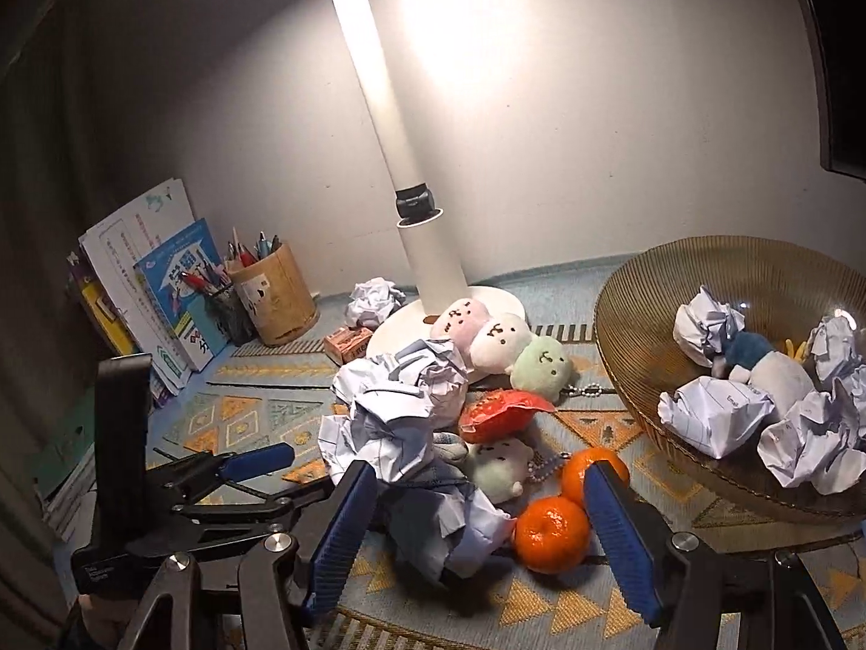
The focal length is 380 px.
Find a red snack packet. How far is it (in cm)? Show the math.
Position in the image: (504, 411)
Edges: (459, 431), (539, 396)
Span in the image = √((539 − 459)² + (431 − 396)²) = 87 px
Real span ≈ 4.7 cm
Distance = focal length × real span ÷ span in the image = 380 × 4.7 ÷ 87 = 20.5 cm
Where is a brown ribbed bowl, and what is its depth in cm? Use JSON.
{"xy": [788, 286], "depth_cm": 24.6}
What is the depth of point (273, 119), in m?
0.339
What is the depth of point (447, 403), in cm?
25.8
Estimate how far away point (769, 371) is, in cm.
18.5
